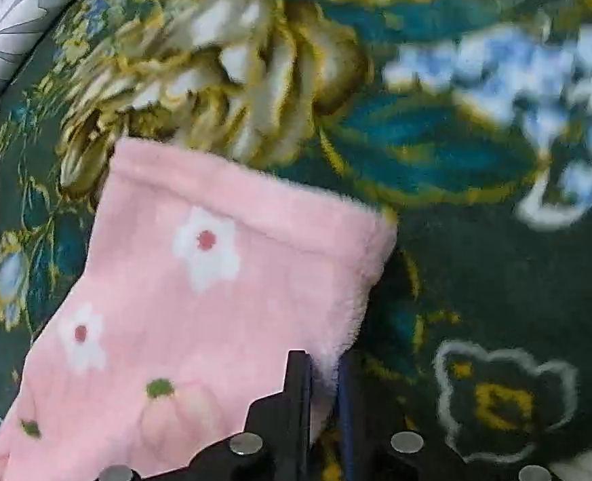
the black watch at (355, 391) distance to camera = Black watch not visible.
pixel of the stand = Stand not found.
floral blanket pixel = (525, 197)
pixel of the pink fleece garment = (186, 306)
